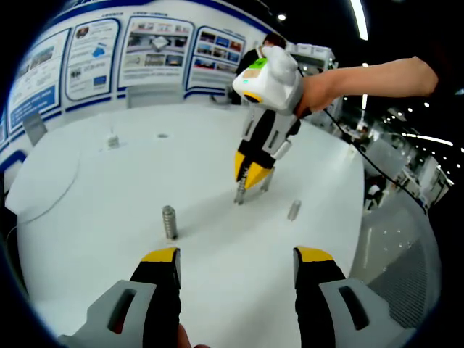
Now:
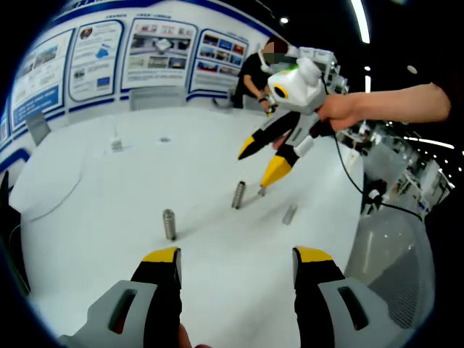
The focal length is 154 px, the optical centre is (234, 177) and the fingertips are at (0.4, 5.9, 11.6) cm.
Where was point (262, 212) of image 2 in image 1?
[264, 207]
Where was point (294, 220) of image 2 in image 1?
[299, 216]
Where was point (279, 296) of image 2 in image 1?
[279, 294]
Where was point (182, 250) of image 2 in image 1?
[181, 250]
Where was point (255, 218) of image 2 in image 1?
[257, 214]
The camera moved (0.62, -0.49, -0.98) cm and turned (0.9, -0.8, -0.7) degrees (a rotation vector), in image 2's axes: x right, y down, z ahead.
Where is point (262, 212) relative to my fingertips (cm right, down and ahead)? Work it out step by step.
Same point in image 1: (264, 207)
Lens distortion: small
With the camera's turn undone = (264, 207) rotated by (-0.9, 0.8, 0.7) degrees = (266, 210)
Shift in x = 266 - 262 = 4 px, too small to triangulate
Estimated depth ≈ 29.0 cm
Right of the camera ≈ 5.4 cm
Down from the camera ≈ 6.7 cm
From the fingertips = (right, down, depth) - fingertips = (5.4, 6.7, 29.0) - (0.4, 5.9, 11.6) = (5.0, 0.8, 17.4) cm
Between the fingers? no
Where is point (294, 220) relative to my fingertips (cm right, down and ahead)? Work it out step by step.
Same point in image 1: (299, 216)
Lens distortion: small
With the camera's turn undone = (299, 216) rotated by (-0.9, 0.8, 0.7) degrees = (301, 220)
Shift in x = 301 - 294 = 7 px, too small to triangulate
Estimated depth ≈ 28.4 cm
Right of the camera ≈ 12.0 cm
Down from the camera ≈ 8.7 cm
From the fingertips = (right, down, depth) - fingertips = (12.0, 8.7, 28.4) - (0.4, 5.9, 11.6) = (11.6, 2.8, 16.8) cm
Between the fingers? no
